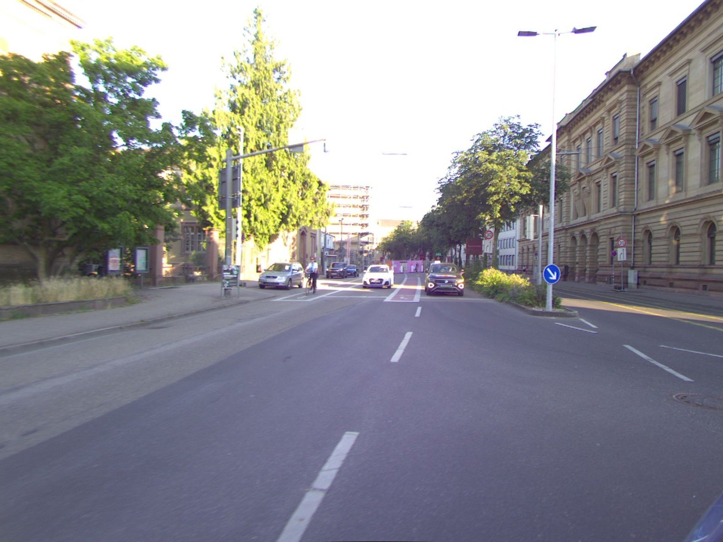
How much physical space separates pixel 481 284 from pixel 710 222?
14656 mm

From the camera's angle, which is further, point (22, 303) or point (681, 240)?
point (681, 240)

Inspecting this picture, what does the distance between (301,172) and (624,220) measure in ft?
82.4

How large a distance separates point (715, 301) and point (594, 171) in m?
23.8

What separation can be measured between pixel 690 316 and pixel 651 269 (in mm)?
21100

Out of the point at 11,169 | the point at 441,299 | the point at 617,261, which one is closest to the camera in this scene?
the point at 11,169

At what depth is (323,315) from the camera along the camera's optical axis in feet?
41.5

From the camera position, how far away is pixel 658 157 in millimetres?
31002

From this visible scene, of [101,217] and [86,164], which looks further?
[86,164]

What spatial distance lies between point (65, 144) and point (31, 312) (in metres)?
4.72

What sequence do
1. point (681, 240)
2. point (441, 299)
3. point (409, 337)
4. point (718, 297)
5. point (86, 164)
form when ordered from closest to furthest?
1. point (409, 337)
2. point (86, 164)
3. point (441, 299)
4. point (718, 297)
5. point (681, 240)

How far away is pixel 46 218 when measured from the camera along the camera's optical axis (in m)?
13.0

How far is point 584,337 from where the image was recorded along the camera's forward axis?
9097mm

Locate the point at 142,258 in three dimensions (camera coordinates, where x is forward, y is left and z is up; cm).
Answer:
(2034, 973, 54)

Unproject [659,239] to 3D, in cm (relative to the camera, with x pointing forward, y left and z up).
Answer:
(3063, -2089, 211)

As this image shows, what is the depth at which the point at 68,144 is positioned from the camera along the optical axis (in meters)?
13.1

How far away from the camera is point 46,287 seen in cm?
1166

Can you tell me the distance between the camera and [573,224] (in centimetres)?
4564

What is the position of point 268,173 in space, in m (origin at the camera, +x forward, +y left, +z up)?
(30.89, 6.34, 6.43)

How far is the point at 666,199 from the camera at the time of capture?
98.3ft

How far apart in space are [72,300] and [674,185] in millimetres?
33740

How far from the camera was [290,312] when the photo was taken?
1368 centimetres

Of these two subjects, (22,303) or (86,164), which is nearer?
(22,303)
